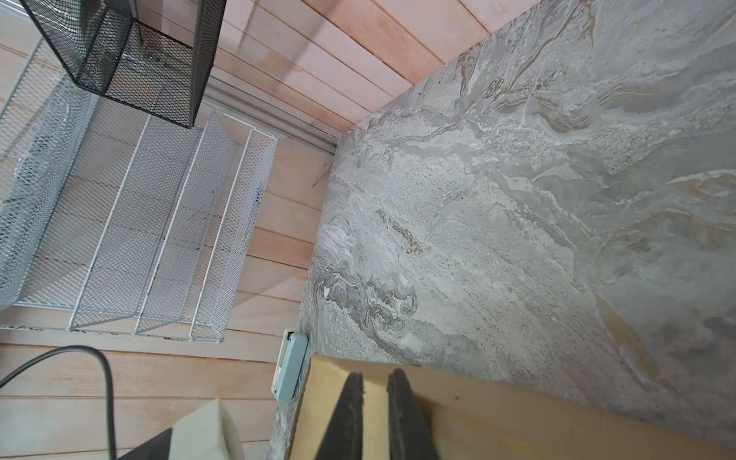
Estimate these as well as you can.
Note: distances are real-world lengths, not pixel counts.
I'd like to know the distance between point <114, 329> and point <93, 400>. The distance is about 116 millimetres.
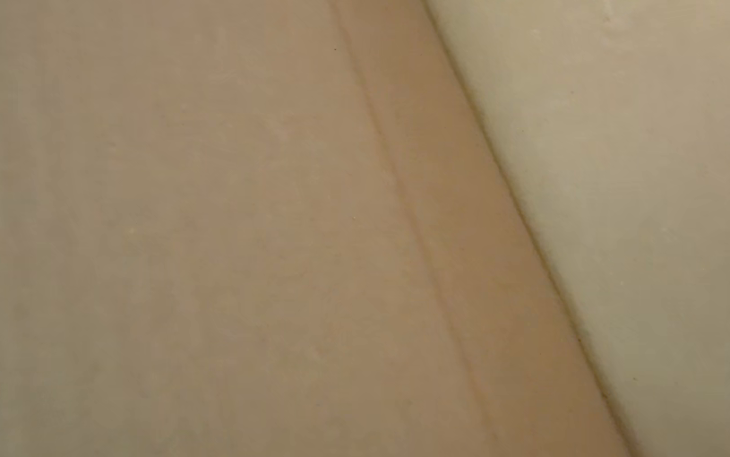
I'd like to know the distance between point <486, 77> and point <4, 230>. The distance is about 151 millimetres.
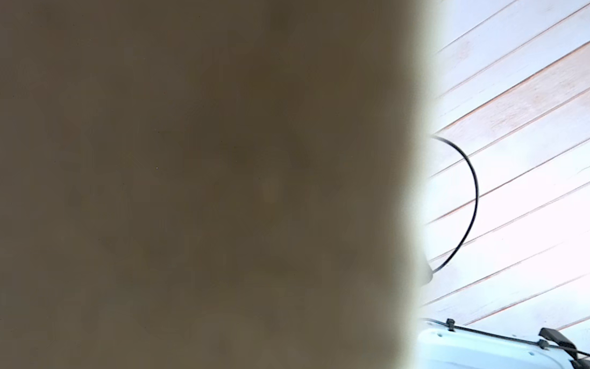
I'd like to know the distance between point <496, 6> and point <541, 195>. The distance is about 324 millimetres.
